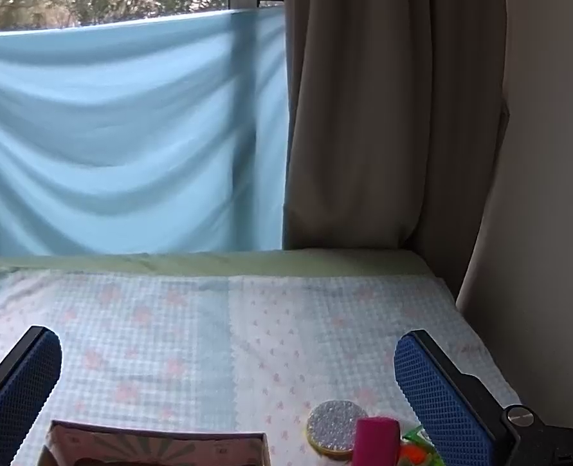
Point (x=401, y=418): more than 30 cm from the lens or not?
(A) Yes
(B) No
(A) Yes
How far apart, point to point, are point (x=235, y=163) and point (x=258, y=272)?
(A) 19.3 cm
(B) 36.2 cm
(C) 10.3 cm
(B) 36.2 cm
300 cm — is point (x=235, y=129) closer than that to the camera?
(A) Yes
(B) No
(A) Yes
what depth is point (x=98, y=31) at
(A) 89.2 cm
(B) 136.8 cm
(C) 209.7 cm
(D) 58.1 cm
(A) 89.2 cm
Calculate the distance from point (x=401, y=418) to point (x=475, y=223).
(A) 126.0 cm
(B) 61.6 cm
(B) 61.6 cm
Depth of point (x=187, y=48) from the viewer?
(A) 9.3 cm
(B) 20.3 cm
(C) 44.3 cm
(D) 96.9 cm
(D) 96.9 cm
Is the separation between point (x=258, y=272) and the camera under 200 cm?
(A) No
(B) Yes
(B) Yes
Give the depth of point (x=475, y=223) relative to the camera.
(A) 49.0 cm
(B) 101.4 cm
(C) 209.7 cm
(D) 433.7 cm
(B) 101.4 cm
